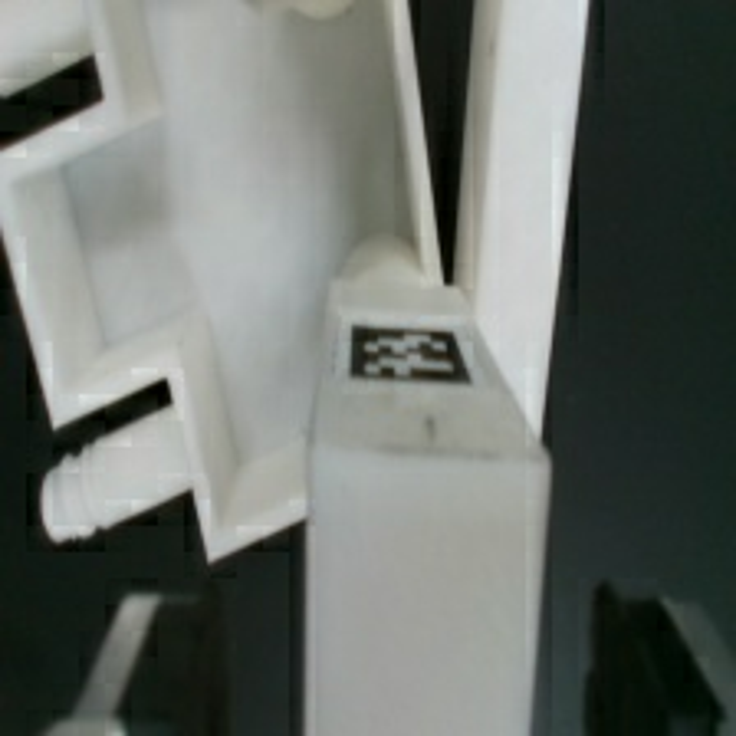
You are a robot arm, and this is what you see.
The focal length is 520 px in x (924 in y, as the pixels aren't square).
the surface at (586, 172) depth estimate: 0.16 metres.
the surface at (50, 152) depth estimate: 0.13 metres.
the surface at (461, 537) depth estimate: 0.07 metres.
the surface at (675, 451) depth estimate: 0.17 metres.
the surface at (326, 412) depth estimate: 0.07 metres.
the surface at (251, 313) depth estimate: 0.16 metres.
